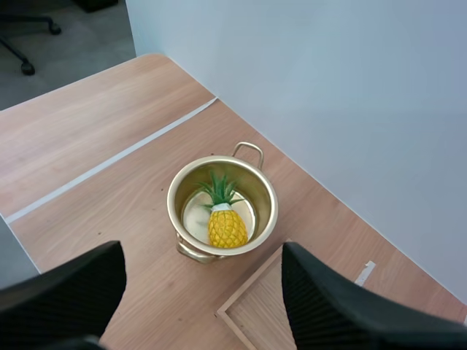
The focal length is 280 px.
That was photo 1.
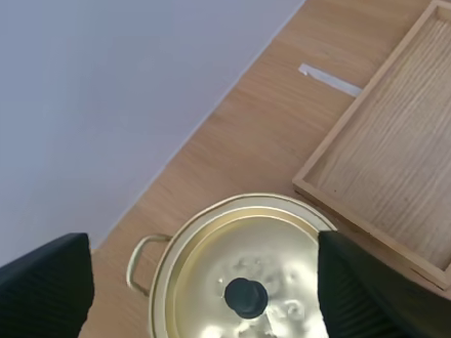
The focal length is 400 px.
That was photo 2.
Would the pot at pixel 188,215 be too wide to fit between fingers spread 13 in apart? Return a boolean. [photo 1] false
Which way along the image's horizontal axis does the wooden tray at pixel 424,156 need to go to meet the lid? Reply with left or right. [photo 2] left
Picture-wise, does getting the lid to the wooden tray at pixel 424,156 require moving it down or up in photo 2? up
